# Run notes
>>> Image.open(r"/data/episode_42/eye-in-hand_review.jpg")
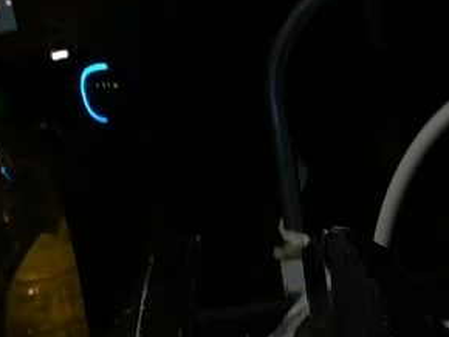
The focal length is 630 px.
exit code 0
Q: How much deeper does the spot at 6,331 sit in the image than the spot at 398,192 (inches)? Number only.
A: 3.0
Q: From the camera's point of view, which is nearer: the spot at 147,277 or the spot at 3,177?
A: spot at 147,277
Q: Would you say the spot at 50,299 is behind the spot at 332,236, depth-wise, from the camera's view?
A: Yes.
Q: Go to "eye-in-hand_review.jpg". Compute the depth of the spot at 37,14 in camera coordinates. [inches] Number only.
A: 19.2
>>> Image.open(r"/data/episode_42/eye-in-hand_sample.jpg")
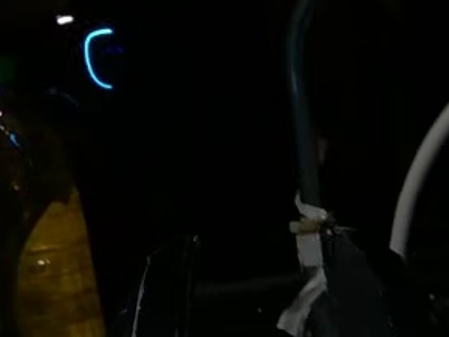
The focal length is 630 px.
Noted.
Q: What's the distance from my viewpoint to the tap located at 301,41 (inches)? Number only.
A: 16.2
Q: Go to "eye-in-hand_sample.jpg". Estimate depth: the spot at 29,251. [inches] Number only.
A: 17.3
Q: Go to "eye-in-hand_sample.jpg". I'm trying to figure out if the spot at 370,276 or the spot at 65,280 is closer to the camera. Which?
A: spot at 370,276
